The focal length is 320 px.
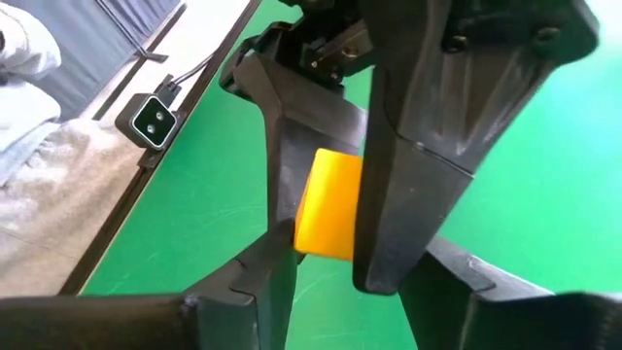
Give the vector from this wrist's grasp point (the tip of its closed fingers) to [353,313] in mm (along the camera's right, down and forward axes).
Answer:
(15, 82, 125)

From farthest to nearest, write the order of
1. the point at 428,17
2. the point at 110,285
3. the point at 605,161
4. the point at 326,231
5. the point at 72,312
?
the point at 110,285
the point at 605,161
the point at 326,231
the point at 428,17
the point at 72,312

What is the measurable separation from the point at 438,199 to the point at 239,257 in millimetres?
50

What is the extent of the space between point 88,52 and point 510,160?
195.6 cm

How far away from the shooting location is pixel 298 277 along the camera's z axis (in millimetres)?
256

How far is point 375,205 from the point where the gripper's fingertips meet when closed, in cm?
3.5

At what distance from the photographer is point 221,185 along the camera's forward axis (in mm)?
320

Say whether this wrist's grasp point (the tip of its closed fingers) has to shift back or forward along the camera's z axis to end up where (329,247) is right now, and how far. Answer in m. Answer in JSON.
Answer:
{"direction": "back", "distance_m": 0.017}

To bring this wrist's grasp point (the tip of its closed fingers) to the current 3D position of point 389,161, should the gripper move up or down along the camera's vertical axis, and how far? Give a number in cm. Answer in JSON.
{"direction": "up", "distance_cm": 2.2}

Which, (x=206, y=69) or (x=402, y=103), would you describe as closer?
(x=402, y=103)

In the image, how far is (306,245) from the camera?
0.09 meters

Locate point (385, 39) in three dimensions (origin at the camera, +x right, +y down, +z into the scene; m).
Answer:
(0.016, -0.032, 0.073)

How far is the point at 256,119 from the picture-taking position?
0.36 meters

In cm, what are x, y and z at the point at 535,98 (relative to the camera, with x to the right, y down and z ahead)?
(20.8, -7.5, 30.2)

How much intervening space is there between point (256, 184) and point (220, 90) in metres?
0.15

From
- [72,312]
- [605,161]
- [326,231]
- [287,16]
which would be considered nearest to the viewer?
[72,312]

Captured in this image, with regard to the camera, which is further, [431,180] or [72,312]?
[431,180]

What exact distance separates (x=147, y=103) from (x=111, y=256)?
0.16 metres

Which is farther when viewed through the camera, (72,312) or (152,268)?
(152,268)

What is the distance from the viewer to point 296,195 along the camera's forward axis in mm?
122

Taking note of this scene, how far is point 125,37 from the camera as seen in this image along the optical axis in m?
1.71

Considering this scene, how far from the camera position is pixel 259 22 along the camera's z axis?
462 mm

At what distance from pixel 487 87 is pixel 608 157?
0.27m

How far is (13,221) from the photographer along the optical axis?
0.34m

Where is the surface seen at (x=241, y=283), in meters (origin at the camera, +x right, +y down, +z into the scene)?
(-0.015, 0.021, 0.063)

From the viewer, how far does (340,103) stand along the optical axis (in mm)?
145

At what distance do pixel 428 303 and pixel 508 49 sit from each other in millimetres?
62
